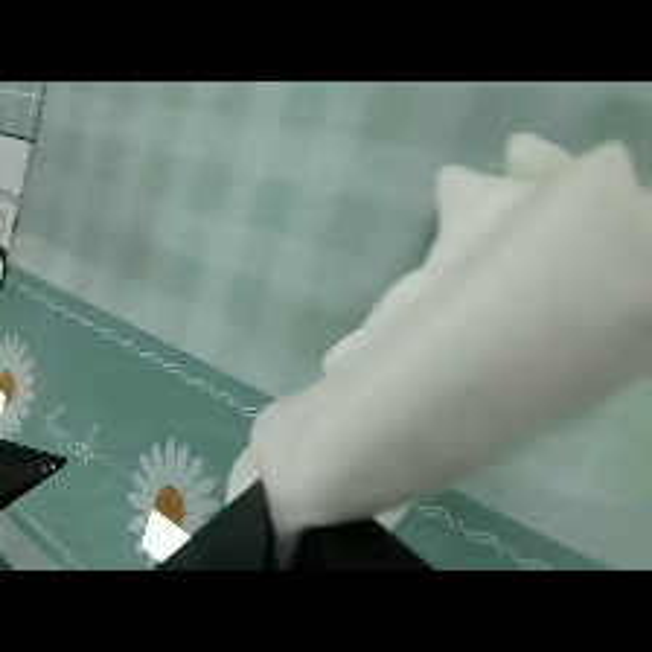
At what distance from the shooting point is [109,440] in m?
0.642

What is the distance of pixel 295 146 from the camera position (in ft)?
1.584

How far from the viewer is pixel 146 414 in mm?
604

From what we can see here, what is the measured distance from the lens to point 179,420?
0.573m

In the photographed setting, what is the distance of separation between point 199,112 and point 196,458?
29.0 cm

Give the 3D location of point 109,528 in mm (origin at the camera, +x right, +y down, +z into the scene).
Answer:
(-166, 159, 638)

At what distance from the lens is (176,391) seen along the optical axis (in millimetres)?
575

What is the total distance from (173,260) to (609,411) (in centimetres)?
37.4

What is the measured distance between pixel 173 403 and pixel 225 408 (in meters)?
0.066

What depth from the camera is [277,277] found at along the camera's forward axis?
0.491 metres

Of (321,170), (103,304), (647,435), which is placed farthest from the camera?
(103,304)

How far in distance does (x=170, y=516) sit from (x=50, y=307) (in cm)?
28.5

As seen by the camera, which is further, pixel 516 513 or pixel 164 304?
pixel 164 304

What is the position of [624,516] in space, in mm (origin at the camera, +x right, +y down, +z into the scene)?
(172, 78, 339)

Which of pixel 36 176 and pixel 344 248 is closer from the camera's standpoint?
pixel 344 248

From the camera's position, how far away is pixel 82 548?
0.663 metres

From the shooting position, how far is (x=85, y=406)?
669 millimetres

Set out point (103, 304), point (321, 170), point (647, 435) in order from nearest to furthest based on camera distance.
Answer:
point (647, 435) → point (321, 170) → point (103, 304)

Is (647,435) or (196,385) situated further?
(196,385)

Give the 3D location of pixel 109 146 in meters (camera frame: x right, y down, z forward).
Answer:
(-0.169, -0.210, 0.650)

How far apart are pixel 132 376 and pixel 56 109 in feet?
1.047

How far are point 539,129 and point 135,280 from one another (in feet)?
1.247

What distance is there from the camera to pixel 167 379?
0.584 meters
